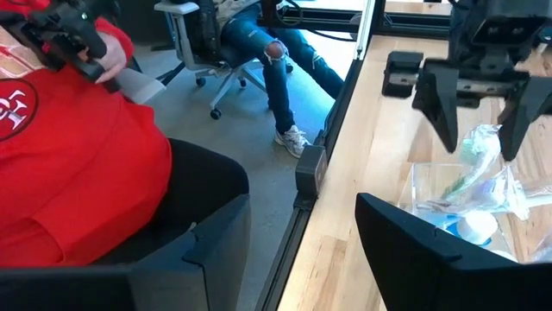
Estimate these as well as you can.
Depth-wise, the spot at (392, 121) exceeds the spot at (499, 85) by 170 mm.
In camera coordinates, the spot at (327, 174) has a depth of 386 mm.
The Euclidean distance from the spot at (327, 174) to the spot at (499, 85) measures 212 mm.
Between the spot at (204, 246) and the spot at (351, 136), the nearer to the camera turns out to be the spot at (204, 246).
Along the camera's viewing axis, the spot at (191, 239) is 68 mm out.
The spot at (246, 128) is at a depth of 1634 mm.
